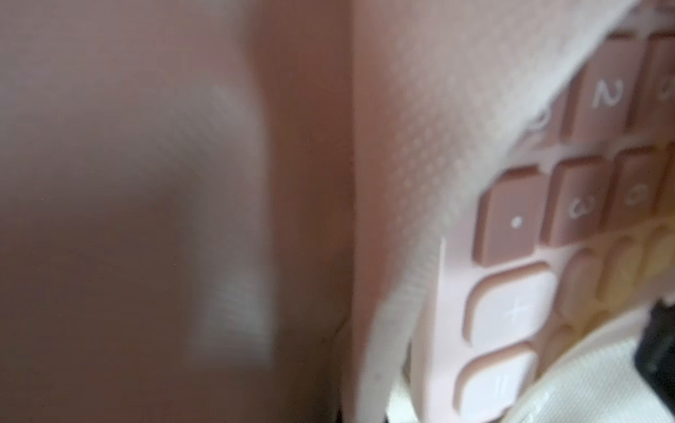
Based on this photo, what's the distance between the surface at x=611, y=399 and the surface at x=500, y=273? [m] 0.055
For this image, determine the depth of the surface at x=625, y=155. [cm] 8.0
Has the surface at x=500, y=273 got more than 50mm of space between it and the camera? yes
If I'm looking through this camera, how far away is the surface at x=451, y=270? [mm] 77
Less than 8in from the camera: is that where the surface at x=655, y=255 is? yes
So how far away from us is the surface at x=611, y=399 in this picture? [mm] 98
